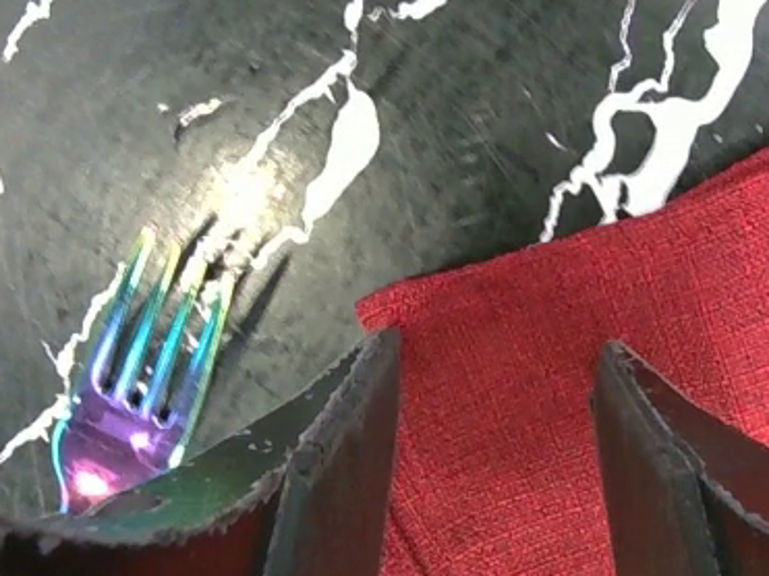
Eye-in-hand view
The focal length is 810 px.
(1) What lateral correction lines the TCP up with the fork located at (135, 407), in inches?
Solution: Left 2.7in
